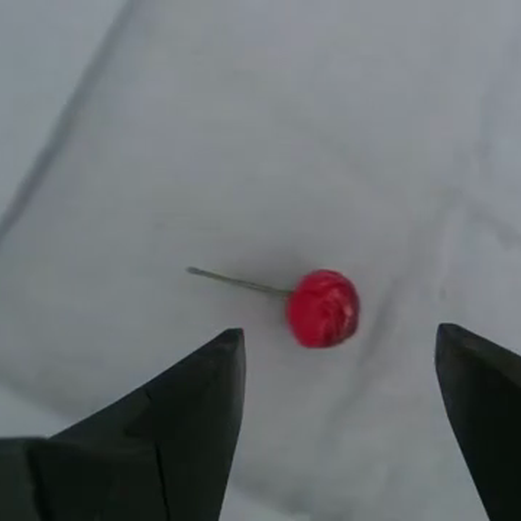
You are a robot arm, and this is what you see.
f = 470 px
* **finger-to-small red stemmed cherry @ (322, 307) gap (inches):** 1
